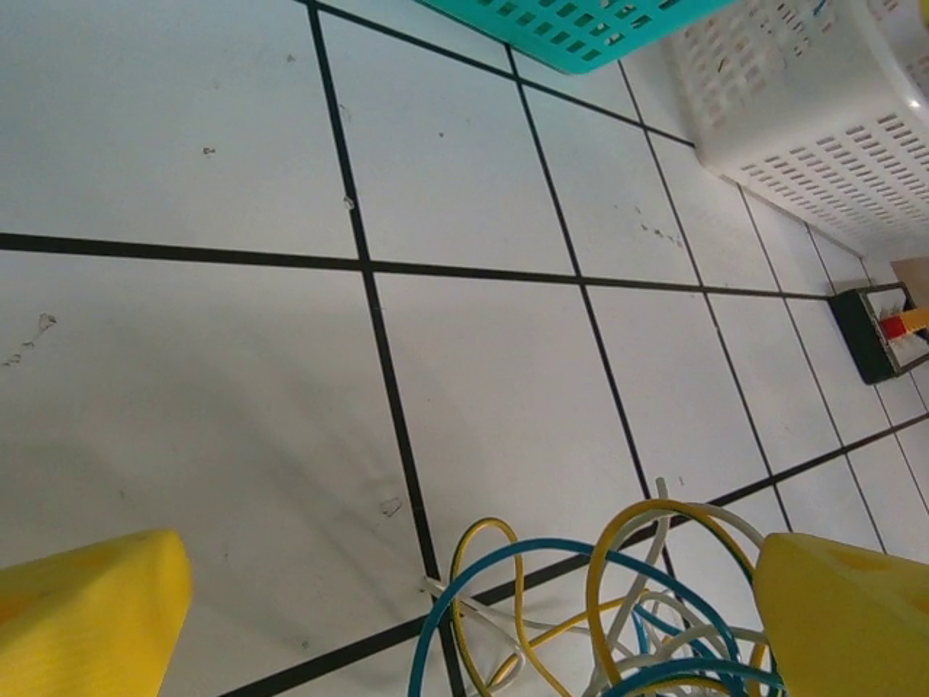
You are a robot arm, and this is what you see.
How should the TCP move vertically in its camera image, up or down, to point straight at the white basket seen at [804, 90]?
Answer: up
Does the direction the gripper faces take it within 39 millimetres of the teal basket seen at [572, 35]? Return a boolean.
Answer: false
Left or right: where is the white basket seen at [804, 90] relative to the jaws?
Answer: right
